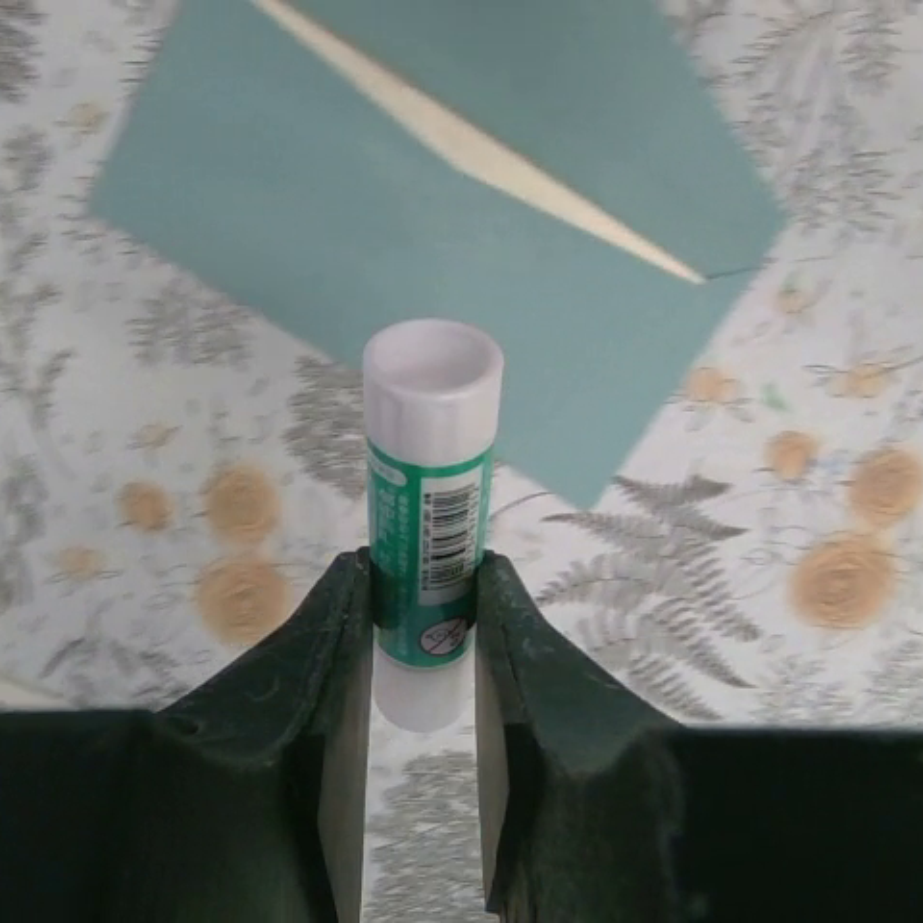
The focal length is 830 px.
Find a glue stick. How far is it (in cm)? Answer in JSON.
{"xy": [435, 364], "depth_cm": 11.2}
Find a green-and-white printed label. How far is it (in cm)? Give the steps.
Position in the image: (429, 500)
Opposite edges: (372, 554), (476, 561)
Apparent span = sqrt((476 - 372)**2 + (561 - 554)**2) = 104 px
True span ~ 1.6 cm
Distance from the camera = focal length * true span / apparent span = 830 * 1.6 / 104 = 12.8 cm
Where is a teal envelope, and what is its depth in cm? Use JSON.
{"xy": [266, 177], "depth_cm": 29.7}
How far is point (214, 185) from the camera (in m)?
0.30
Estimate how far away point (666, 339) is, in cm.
30.5
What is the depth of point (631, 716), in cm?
7.7
